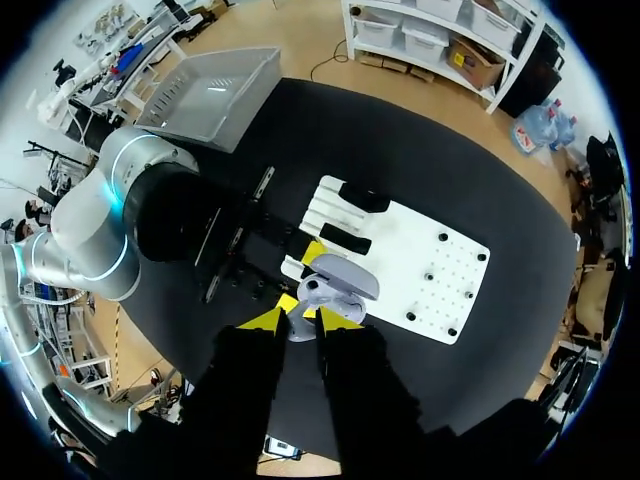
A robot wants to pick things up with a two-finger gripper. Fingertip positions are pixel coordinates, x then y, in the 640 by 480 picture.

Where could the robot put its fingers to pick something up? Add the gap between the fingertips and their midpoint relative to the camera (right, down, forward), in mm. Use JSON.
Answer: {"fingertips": [[356, 217], [368, 187]], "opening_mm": 47, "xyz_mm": [75, -42, 282]}

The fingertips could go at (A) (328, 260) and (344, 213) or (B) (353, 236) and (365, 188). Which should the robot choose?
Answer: A

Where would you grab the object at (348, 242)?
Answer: [[338, 254], [351, 226]]

